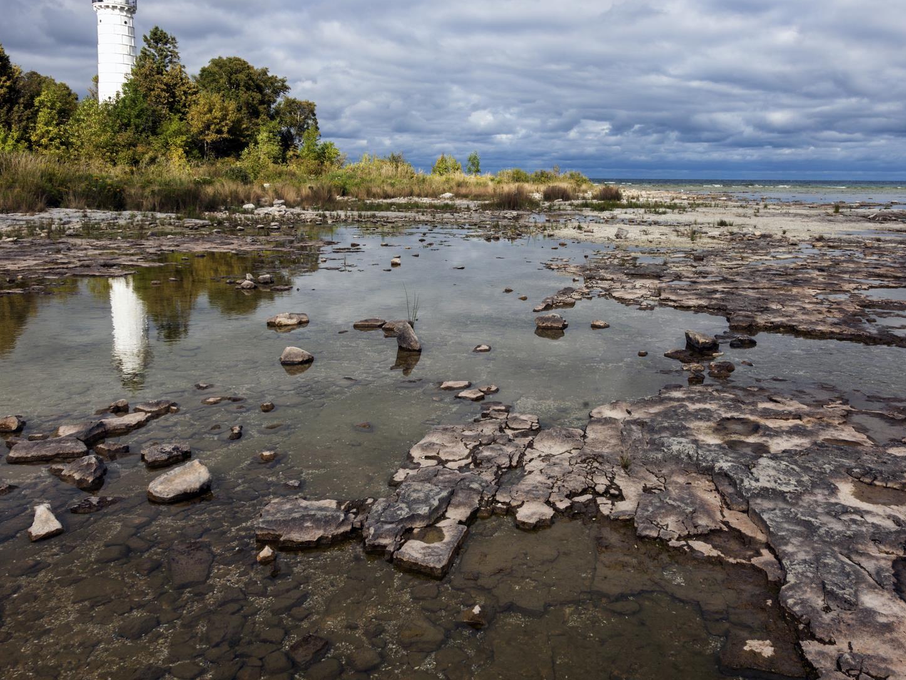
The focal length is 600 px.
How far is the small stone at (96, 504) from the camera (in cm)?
338.7
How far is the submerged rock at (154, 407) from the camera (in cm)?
463.9
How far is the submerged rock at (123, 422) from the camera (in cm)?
433.6
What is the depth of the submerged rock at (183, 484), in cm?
351.6
